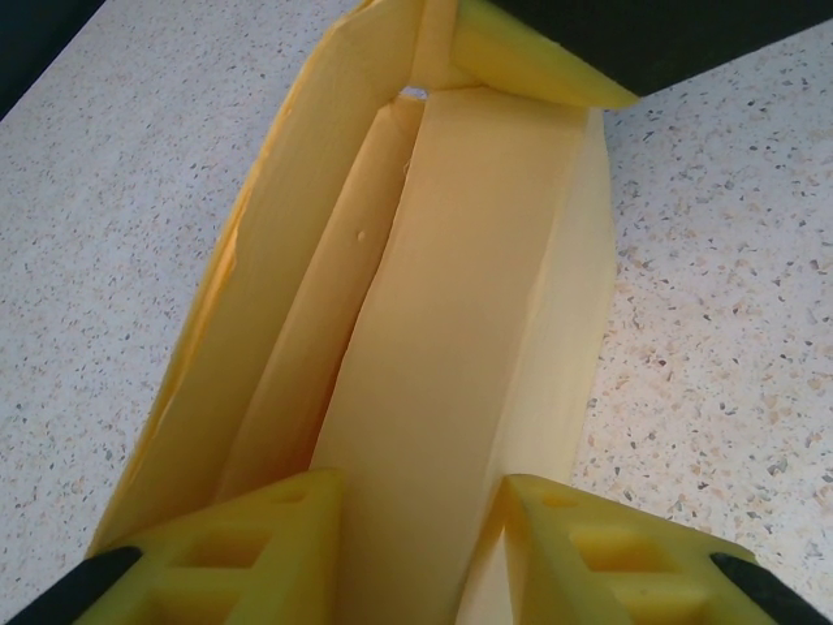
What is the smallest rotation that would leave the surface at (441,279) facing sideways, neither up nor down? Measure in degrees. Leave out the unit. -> 82
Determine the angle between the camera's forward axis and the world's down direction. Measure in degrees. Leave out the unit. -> 30
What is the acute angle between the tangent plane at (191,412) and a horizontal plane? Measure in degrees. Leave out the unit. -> 89
